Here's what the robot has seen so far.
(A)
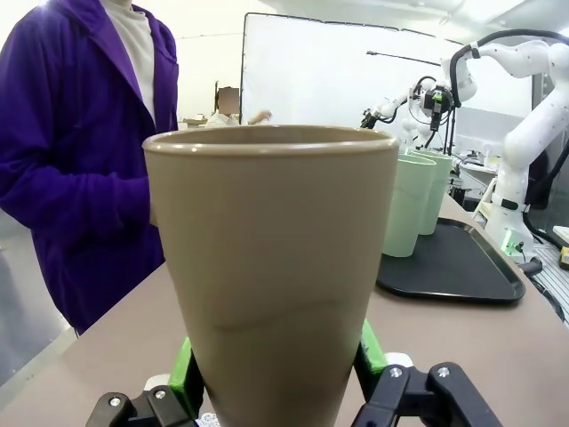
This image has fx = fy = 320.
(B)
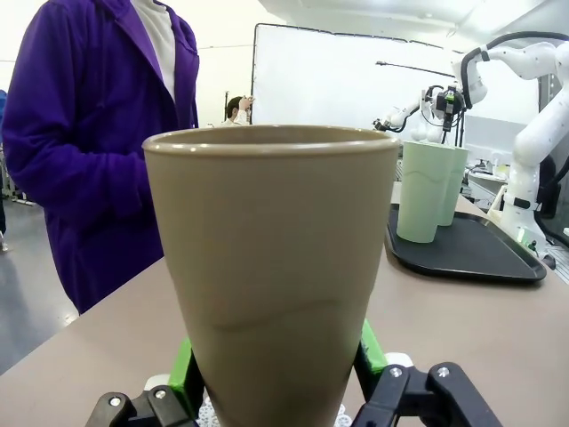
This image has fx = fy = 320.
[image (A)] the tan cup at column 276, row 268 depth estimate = 2.7 inches.
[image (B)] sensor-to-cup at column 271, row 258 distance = 2.7 inches.
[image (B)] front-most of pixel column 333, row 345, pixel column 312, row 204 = Pixel column 312, row 204.
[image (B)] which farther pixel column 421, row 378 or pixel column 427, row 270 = Pixel column 427, row 270.
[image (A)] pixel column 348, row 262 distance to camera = 3.0 inches.
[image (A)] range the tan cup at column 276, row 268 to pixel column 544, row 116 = 38.9 inches.
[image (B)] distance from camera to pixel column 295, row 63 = 124.4 inches.
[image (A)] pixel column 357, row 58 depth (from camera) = 119.6 inches.
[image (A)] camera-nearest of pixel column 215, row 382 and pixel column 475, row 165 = Pixel column 215, row 382.
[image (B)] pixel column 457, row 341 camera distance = 9.5 inches.
